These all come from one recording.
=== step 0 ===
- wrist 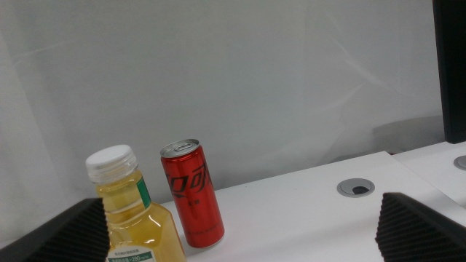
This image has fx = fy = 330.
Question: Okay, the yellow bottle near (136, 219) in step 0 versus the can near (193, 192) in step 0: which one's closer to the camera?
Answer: The yellow bottle

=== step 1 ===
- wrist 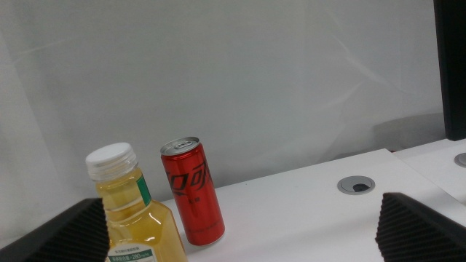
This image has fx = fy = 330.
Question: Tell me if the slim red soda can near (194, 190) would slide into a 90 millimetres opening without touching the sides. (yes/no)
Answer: Yes

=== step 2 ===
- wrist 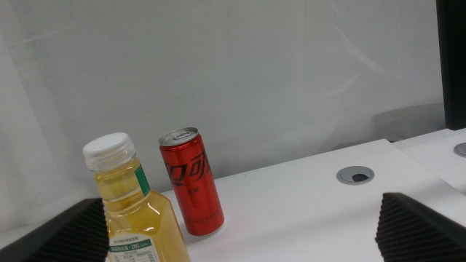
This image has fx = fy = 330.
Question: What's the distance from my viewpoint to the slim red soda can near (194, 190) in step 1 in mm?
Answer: 430 millimetres

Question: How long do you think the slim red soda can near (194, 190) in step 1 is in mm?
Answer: 153 millimetres

